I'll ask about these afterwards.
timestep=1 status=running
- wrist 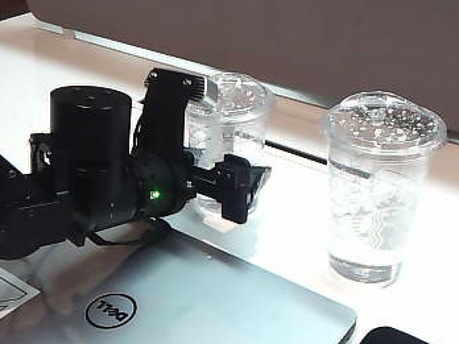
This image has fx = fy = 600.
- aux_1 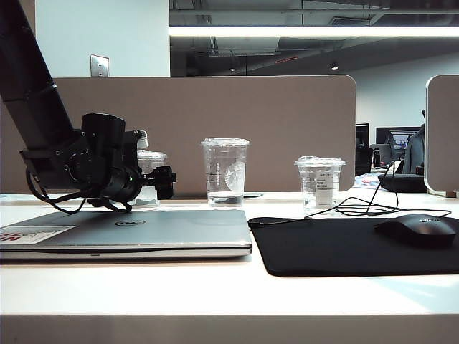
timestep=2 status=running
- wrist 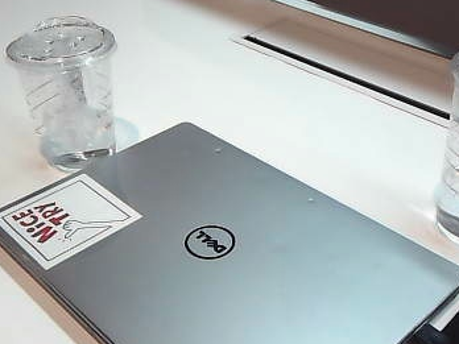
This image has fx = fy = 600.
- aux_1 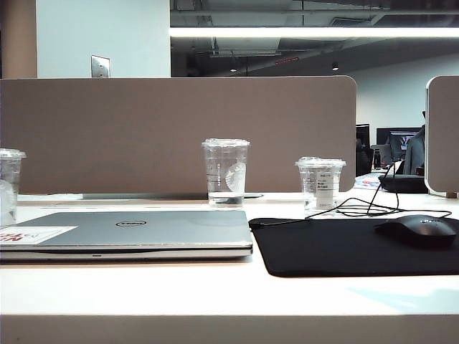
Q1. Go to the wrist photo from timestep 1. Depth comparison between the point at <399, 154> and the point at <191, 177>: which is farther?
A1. the point at <191, 177>

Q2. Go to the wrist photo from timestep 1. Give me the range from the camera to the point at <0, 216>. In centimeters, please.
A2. 40.0 centimeters

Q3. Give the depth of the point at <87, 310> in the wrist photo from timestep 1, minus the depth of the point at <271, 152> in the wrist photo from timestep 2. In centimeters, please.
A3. -14.5 centimeters

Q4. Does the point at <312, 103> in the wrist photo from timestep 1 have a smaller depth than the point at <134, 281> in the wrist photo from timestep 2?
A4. no

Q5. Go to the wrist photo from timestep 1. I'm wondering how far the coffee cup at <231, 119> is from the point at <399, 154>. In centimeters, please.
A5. 17.2 centimeters

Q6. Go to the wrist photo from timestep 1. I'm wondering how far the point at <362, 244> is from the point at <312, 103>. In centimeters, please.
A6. 39.4 centimeters

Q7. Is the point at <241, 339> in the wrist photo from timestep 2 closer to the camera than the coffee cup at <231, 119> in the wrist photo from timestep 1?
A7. yes

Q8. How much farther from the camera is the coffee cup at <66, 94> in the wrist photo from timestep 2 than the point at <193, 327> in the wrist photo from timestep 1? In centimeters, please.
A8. 8.1 centimeters

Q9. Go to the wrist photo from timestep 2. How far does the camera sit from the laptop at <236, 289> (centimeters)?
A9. 43.1 centimeters

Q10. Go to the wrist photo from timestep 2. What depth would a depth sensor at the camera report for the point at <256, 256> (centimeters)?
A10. 45.8 centimeters

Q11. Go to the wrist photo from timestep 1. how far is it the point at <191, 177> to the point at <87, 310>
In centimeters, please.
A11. 14.4 centimeters

